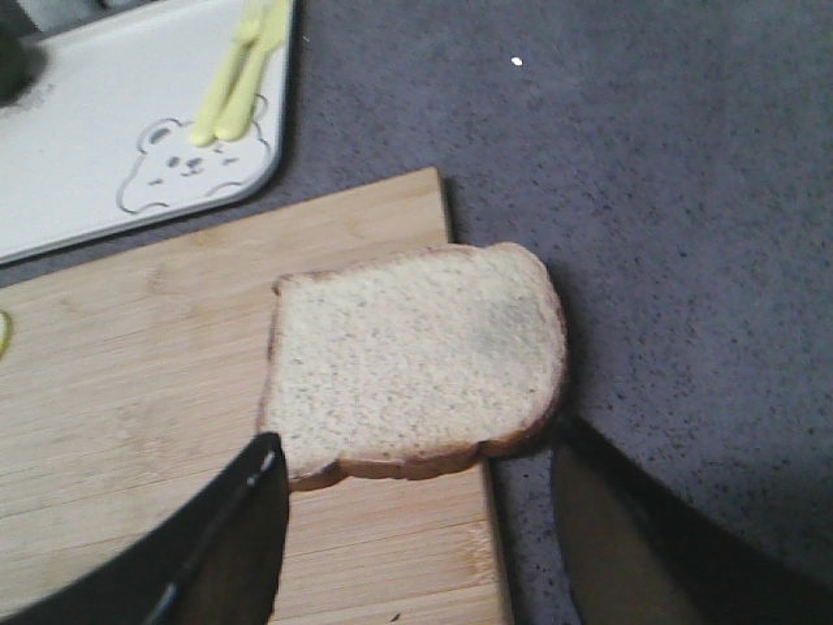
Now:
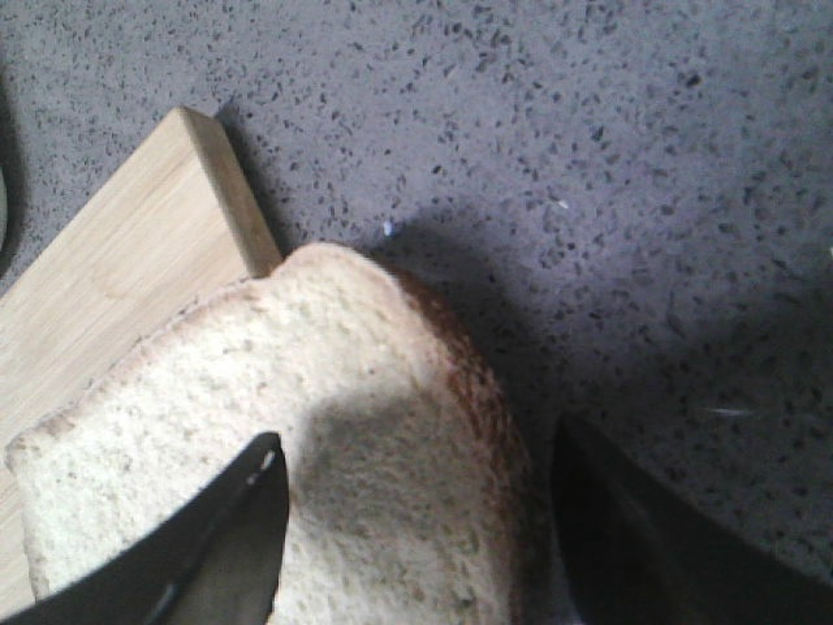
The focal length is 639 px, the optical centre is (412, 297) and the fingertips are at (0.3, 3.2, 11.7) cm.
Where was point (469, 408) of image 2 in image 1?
[561, 321]
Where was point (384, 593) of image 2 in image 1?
[494, 380]
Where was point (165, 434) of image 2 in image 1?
[395, 295]
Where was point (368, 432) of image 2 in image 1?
[509, 320]
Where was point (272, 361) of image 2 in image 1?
[469, 281]
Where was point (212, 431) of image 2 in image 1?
[424, 300]
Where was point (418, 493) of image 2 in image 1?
[525, 347]
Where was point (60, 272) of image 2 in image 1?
[323, 213]
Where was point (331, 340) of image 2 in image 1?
[504, 281]
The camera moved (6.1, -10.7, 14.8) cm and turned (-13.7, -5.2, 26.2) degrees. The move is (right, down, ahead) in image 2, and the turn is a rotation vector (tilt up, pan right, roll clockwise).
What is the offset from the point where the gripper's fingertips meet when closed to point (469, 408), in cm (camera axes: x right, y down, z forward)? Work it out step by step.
Same point in image 1: (561, 321)
Lens distortion: small
Without the rotation = (561, 321) rotated by (13.7, 5.2, -26.2) degrees = (587, 83)
Shift in y = 83 - 408 = -325 px
Pixels from centre = 83 - 297 = -214 px
Depth = (focal length · move down - pixels from centre · move ahead) / shift = (639 · (-10.7) - (-214) · 14.8) / (-325) = (-6837.3 - (-3167.2)) / (-325) = -3670.1 / (-325) = 11.3 cm
Right of the camera = (x - centre x) · depth / focal length = (469 - 412) · 11.3 / 639 = 1.0 cm
Down from the camera = (y - centre y) · depth / focal length = (408 - 297) · 11.3 / 639 = 2.0 cm
From the fingertips = (right, down, depth) - fingertips = (1.0, 2.0, 11.3) - (0.3, 3.2, 11.7) = (0.7, -1.2, -0.4) cm
Is that point where the fingertips would close? maybe
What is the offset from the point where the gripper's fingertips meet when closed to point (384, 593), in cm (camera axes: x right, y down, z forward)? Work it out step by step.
Same point in image 1: (494, 380)
Lens distortion: small
Without the rotation = (494, 380) rotated by (13.7, 5.2, -26.2) degrees = (547, 173)
Shift in y = 173 - 593 = -420 px
Pixels from centre = 173 - 297 = -124 px
Depth = (focal length · move down - pixels from centre · move ahead) / shift = (639 · (-10.7) - (-124) · 14.8) / (-420) = (-6837.3 - (-1835.2)) / (-420) = -5002.1 / (-420) = 11.9 cm
Right of the camera = (x - centre x) · depth / focal length = (384 - 412) · 11.9 / 639 = -0.5 cm
Down from the camera = (y - centre y) · depth / focal length = (593 - 297) · 11.9 / 639 = 5.5 cm
From the fingertips = (right, down, depth) - fingertips = (-0.5, 5.5, 11.9) - (0.3, 3.2, 11.7) = (-0.8, 2.3, 0.2) cm
Is that point where the fingertips would close? no
